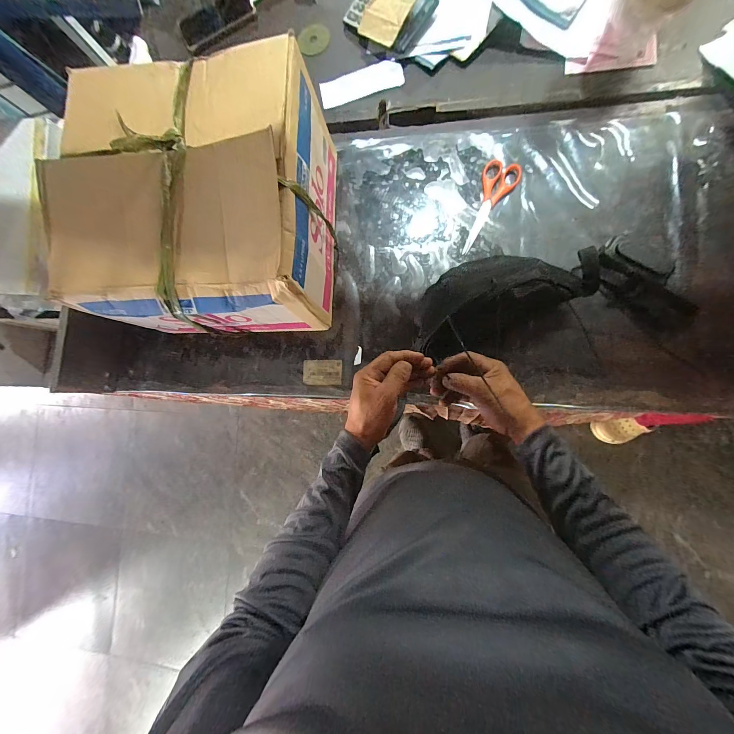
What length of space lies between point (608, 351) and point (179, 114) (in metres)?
0.75

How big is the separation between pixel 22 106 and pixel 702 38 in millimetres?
1272

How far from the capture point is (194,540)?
1538mm

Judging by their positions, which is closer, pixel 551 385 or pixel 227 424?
pixel 551 385

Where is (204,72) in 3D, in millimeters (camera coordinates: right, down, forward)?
(-233, -423, 446)

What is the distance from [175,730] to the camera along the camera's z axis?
9.05 inches

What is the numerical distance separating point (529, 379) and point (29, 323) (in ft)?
2.98

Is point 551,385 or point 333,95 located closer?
point 551,385

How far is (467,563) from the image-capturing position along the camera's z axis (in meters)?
0.24

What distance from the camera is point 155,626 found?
153.6 cm

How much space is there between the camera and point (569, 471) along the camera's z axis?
0.36m

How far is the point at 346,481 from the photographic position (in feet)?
1.30

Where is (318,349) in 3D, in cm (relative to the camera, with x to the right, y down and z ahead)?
(-9.5, -3.4, 60.6)

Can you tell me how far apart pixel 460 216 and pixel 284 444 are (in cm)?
125.2

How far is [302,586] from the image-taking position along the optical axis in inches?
13.64

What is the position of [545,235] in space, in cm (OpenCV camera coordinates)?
(31.9, -23.4, 55.4)

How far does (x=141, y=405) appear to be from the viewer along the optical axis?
5.278 feet

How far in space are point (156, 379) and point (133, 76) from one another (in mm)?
510

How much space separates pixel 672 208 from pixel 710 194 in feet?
0.21

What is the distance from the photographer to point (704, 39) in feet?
1.81

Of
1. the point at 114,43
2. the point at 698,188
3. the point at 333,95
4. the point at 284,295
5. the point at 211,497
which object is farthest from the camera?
the point at 211,497

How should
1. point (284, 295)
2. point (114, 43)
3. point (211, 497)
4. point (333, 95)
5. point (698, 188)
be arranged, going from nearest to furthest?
point (284, 295)
point (698, 188)
point (333, 95)
point (114, 43)
point (211, 497)

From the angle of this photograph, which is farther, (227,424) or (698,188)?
(227,424)
